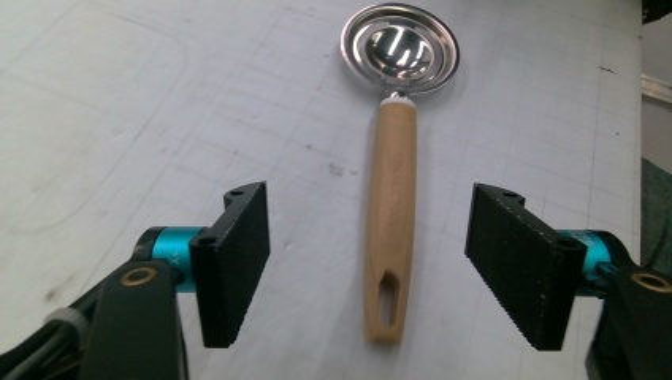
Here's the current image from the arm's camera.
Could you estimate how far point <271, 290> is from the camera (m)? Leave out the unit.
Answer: 0.162
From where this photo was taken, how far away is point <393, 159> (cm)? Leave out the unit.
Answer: 17.3
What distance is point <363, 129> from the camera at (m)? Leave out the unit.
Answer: 0.202
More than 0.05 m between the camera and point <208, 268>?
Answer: yes
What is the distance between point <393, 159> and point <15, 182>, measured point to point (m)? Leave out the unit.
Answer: 0.198
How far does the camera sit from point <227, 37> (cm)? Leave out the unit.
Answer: 22.8
